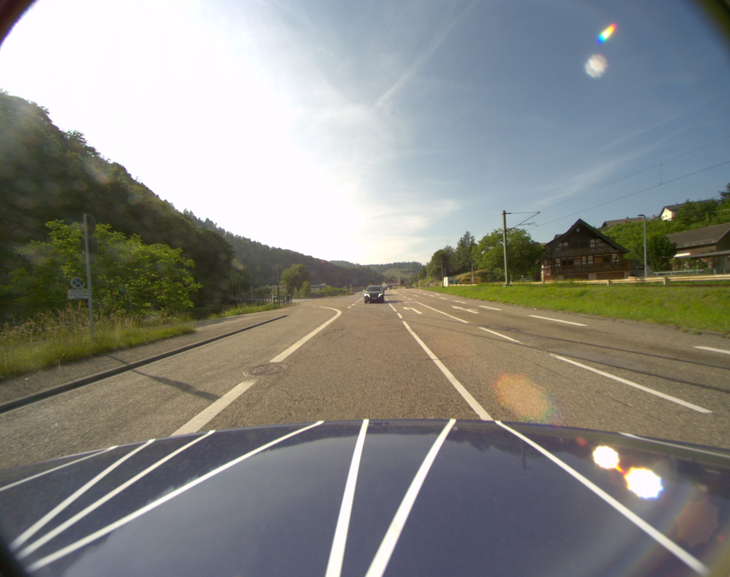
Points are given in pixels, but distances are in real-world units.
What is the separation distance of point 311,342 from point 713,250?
44.3 metres

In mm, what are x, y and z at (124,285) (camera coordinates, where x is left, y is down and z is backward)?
(16672, -389, -17628)

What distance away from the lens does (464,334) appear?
849 cm

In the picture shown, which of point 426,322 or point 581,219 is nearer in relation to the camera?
point 426,322

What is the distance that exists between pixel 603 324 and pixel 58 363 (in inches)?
620

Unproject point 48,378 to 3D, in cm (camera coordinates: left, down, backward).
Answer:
(617, 169, -497)

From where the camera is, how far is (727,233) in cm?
2697

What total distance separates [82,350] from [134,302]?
41.2 feet

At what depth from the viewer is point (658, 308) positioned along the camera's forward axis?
9.92 m

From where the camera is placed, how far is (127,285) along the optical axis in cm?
1806

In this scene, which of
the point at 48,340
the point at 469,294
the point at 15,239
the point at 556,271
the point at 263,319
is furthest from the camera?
the point at 15,239

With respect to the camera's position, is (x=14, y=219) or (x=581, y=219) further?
(x=14, y=219)

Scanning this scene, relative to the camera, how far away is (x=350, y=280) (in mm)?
52448

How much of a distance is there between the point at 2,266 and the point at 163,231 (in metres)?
33.3

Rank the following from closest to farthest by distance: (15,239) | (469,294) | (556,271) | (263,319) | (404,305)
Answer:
(263,319), (404,305), (469,294), (556,271), (15,239)

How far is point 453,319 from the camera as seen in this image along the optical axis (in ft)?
39.9

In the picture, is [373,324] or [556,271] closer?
[373,324]

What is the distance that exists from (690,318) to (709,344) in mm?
2547

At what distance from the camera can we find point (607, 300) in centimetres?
1228

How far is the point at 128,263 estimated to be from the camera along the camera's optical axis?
14602 mm

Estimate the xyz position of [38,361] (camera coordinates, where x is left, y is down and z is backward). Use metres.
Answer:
(6.65, 1.41, -5.20)

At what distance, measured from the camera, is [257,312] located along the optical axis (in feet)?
66.1

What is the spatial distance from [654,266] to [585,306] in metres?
29.5
